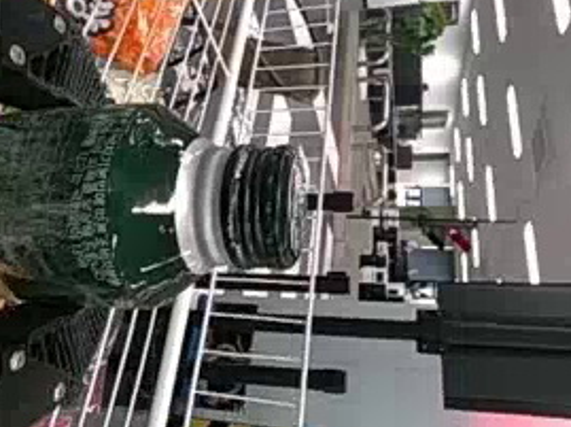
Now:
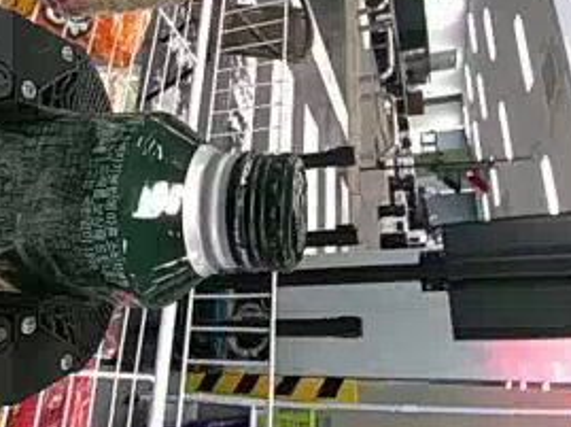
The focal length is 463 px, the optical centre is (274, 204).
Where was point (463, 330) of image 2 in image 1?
[455, 399]
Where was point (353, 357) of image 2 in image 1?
[333, 415]
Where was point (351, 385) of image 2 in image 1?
out of view
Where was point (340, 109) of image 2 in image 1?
[332, 154]
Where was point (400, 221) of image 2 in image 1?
[380, 273]
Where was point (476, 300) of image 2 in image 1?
[472, 368]
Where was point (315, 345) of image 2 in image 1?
[290, 395]
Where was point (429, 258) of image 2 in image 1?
[426, 316]
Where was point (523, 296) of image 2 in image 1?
[521, 368]
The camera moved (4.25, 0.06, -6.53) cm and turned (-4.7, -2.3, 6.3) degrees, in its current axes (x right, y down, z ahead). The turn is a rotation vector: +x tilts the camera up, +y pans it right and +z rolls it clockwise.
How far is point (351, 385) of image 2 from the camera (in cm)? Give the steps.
Match in image 1: out of view, so can't triangulate
Depth ≈ 186.4 cm
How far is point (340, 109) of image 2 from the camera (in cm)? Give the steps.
Match in image 1: (332, 154)
Lens distortion: small
With the camera's turn undone = (332, 154) rotated by (4.7, 2.3, -6.3) degrees = (344, 108)
Parallax in x = 344 - 340 = 4 px, too small to triangulate
Depth ≈ 643.1 cm
